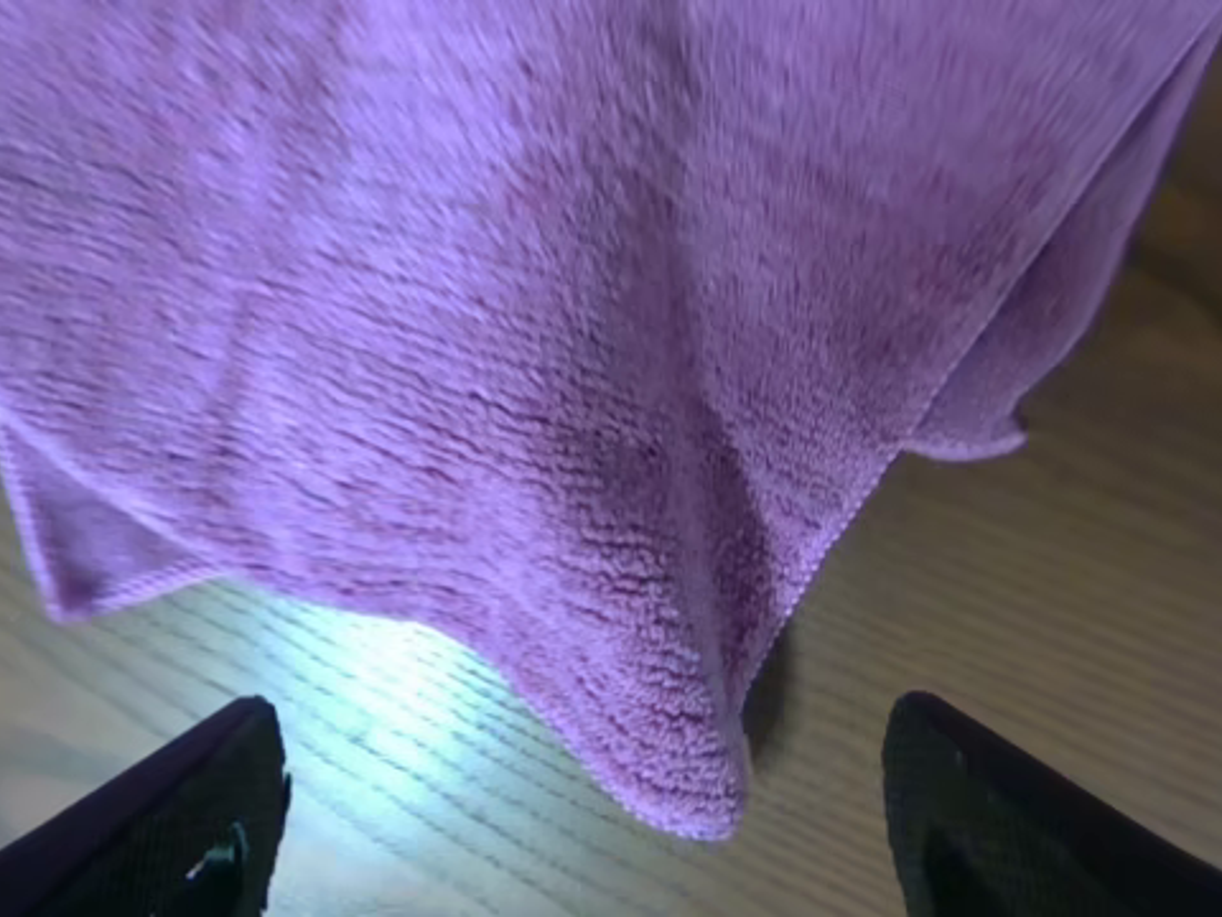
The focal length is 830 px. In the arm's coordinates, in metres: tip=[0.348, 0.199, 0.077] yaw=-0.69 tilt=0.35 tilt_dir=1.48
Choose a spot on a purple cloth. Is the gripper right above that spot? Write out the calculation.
Purple cloth: at (454, 306)
Going straight down, the gripper lands at: (644, 586)
Error right in the image ≈ -0.042 m
Error up in the image ≈ 0.054 m
Image right, in the arm's axes = (cos(yaw), sin(yaw)) = (cos(-0.69), sin(-0.69)) = (0.771, -0.637)
Image up, in the arm's axes = (-sin(yaw), cos(yaw)) = (0.637, 0.771)
Move = error right · image right + error up · image up = -0.042 · (0.771, -0.637) + 0.054 · (0.637, 0.771) = (0.002, 0.068) m
Target = tip + move = (0.348, 0.199) + (0.002, 0.068) = (0.350, 0.267) m
Distance to move = √(0.002² + 0.068²) = 0.068 m
Lined up (within 0.02 m)? 0.068 ≥ 0.02, so no
